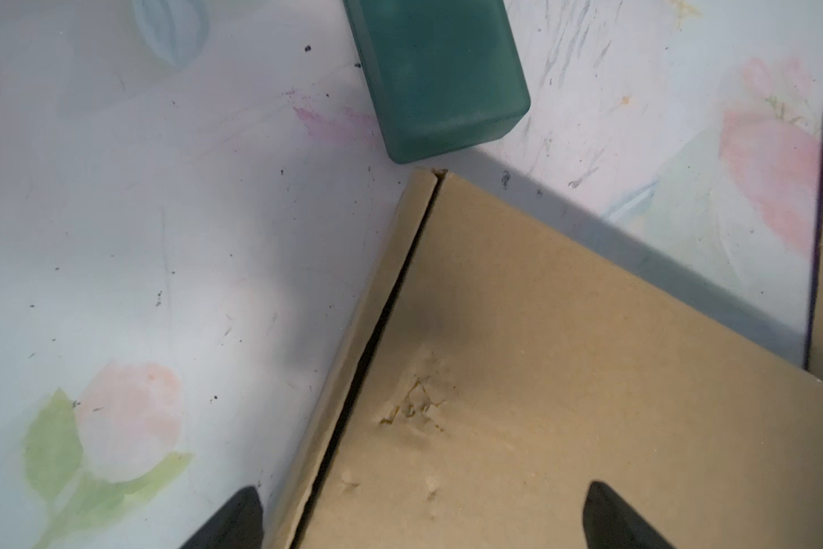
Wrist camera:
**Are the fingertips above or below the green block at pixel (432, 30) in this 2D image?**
below

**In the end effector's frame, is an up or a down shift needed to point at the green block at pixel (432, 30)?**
up

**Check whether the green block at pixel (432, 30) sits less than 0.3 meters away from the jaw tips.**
yep

